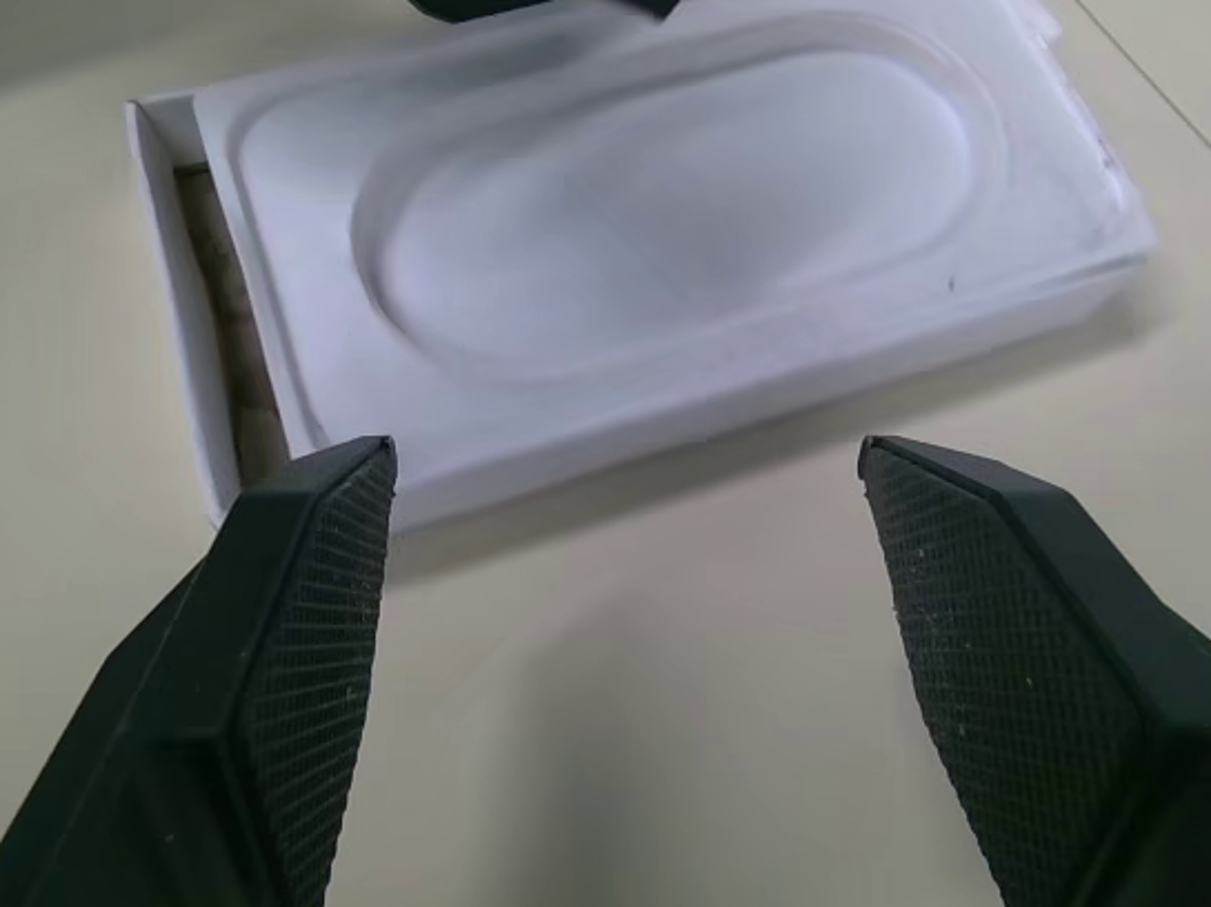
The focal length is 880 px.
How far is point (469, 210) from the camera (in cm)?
16.8
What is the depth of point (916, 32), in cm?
18.3
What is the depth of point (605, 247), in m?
0.167
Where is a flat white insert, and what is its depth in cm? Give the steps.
Location: (674, 207)
Edge pixels: (174, 339), (1099, 125)
Size in the image = √((1099 - 174)² + (339 - 125)²) = 949 px
Real size ≈ 18.5 cm
Distance from the camera = focal length · real size / size in the image = 880 · 18.5 / 949 = 17.2 cm
